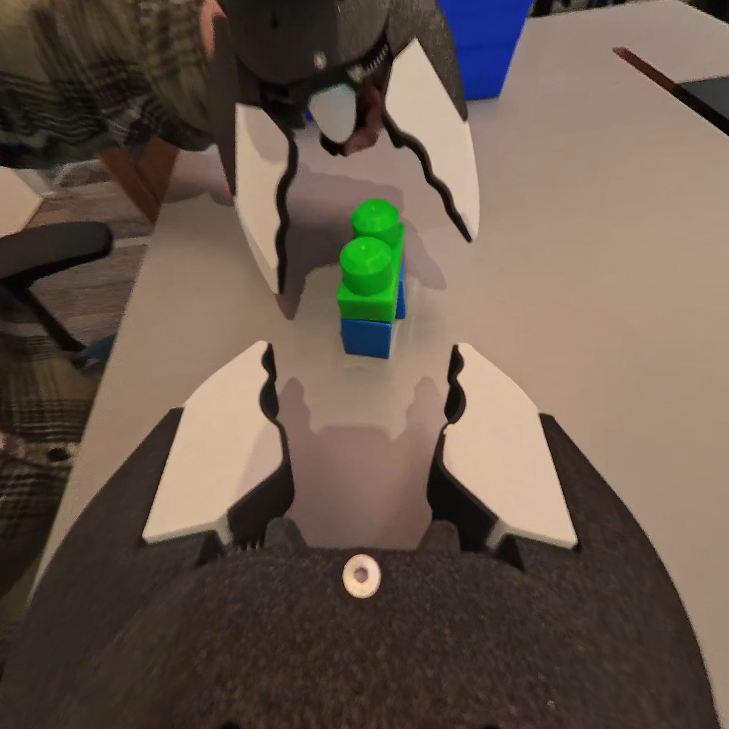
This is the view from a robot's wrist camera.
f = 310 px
How far does point column 641, row 314 lie from the point of view of this shot? Answer in m. Tell me briefly. Answer: Roughly 0.214 m.
How far does point column 326, row 336 lie from the point of view of this shot? Answer in m. Tell me briefly. Answer: Roughly 0.226 m.
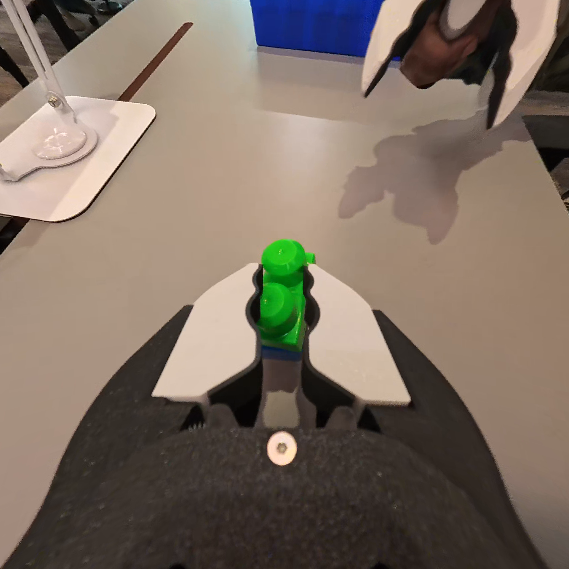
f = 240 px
How far does point column 153, row 552 lie from the point of view of this shot? Answer in m. Tell me briefly. Answer: Roughly 0.037 m.
How far does point column 201, row 9 lie from the point of view of this shot? Answer in m. Tell me briefly. Answer: Roughly 0.529 m.
